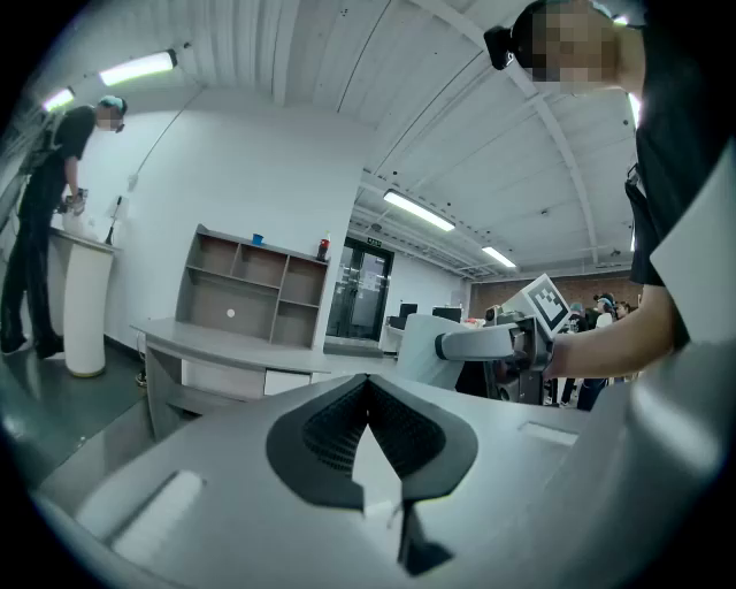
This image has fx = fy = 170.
The spot at pixel (366, 252) is how far from the spot at pixel (432, 295), in meters? No need to be exact.
2.3
Quick sanity check: the spot at pixel (288, 217) more than 0.8 meters out from the camera?
yes
Based on this photo, what's the distance between the spot at pixel (345, 151) and the spot at pixel (288, 217), in meters? No need to be exact.
0.9
Nearer to camera: the spot at pixel (432, 295), or the spot at pixel (416, 181)?
spot at pixel (416, 181)
How far from the camera would you say the spot at pixel (366, 252) is, in meters? No need to be exact.
4.3
